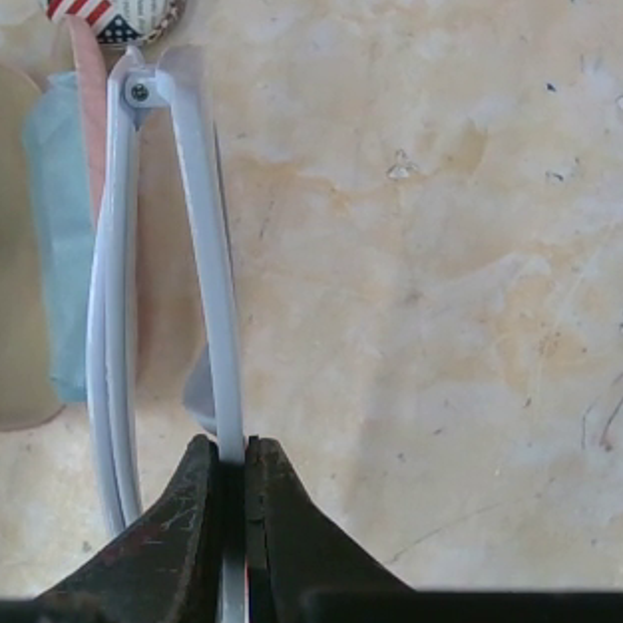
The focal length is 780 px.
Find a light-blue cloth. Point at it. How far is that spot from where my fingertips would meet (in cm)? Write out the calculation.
Where the fingertips would meet: at (245, 450), depth ≈ 14.9 cm
Light-blue cloth: at (54, 130), depth ≈ 33.3 cm
Ahead = object depth - fingertip depth = 33.3 - 14.9 = 18.4 cm
Right of the fingertips ≈ -8.6 cm
Down from the fingertips ≈ -11.2 cm
Straight-line distance = sqrt(ahead^2 + right^2 + down^2) = sqrt(18.4^2 + (-8.6)^2 + (-11.2)^2) = 23.2 cm
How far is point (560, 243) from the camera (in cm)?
28.7
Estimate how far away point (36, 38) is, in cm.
35.8
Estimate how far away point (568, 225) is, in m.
0.286
